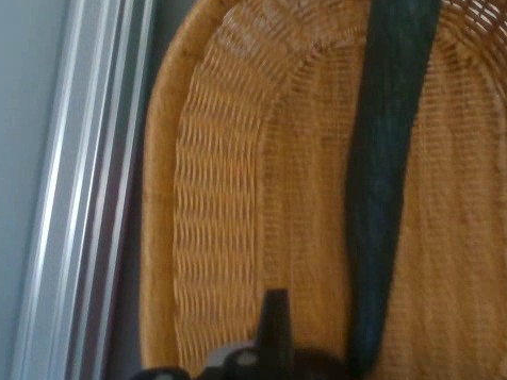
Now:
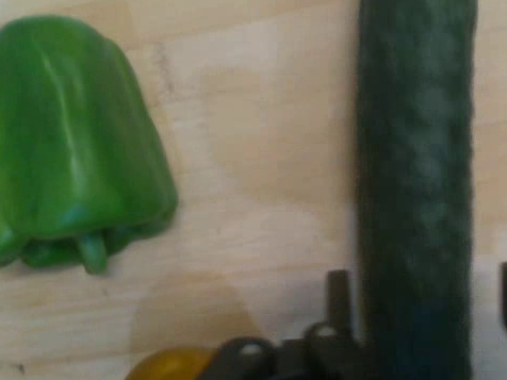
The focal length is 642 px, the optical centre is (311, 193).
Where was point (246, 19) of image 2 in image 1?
out of view
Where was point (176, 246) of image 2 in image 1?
out of view
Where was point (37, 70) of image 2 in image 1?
out of view
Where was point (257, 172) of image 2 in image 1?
out of view
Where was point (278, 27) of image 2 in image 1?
out of view
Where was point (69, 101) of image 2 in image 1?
out of view
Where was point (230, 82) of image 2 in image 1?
out of view
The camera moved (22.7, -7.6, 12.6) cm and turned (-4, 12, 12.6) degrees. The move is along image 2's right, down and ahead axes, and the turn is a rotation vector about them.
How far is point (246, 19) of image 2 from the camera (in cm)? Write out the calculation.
Same point in image 1: out of view, so can't triangulate
Depth ≈ 23.7 cm
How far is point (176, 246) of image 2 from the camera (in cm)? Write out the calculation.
Same point in image 1: out of view, so can't triangulate
Depth ≈ 24.2 cm
